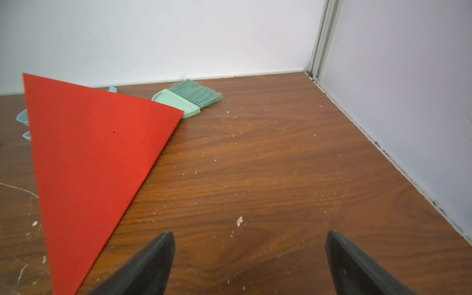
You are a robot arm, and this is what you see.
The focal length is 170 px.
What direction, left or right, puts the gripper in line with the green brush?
Pretty sure it's left.
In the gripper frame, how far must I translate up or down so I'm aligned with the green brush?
Looks like 1.7 cm up.
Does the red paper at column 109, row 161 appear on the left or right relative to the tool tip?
I'd say left.
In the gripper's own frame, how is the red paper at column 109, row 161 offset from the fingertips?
Move 17.8 cm left, 2.4 cm down and 12.3 cm forward.
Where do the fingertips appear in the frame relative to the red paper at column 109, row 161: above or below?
The fingertips appear below the red paper at column 109, row 161 in the frame.
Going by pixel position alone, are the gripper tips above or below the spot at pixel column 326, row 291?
In the picture, the gripper tips are above the spot at pixel column 326, row 291.
